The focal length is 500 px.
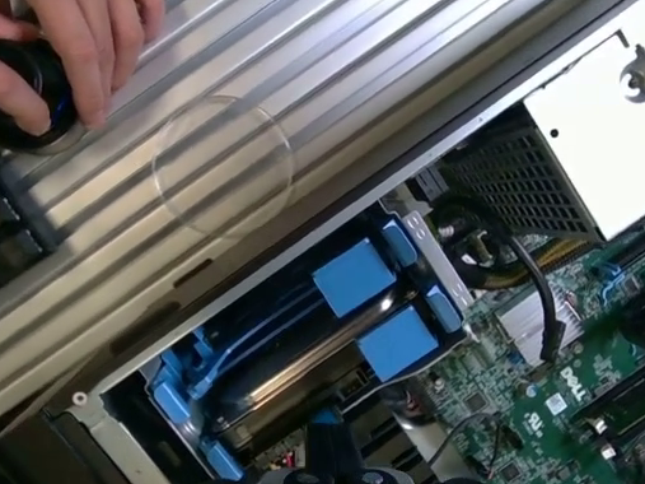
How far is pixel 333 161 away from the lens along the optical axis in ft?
1.154

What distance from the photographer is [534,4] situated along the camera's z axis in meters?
0.361

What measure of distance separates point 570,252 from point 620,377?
0.518ft

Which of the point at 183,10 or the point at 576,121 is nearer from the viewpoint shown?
the point at 576,121

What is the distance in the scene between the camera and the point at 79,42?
9.92 inches

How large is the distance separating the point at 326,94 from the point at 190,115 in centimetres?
9.4

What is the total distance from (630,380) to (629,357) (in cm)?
1.6

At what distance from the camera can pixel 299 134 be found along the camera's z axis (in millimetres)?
347

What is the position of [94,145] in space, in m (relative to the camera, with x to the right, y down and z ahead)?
(-0.153, -0.065, 0.329)

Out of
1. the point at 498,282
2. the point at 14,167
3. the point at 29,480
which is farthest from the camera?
the point at 14,167

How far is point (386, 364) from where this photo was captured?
0.197 meters

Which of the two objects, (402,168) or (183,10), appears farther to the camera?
(183,10)

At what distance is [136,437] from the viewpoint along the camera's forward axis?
0.576ft

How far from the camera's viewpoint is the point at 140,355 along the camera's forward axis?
17.1cm

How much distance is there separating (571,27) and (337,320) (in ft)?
0.470

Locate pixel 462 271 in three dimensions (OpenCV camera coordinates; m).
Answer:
(0.074, 0.016, 0.270)

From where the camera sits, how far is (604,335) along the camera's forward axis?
1.179ft
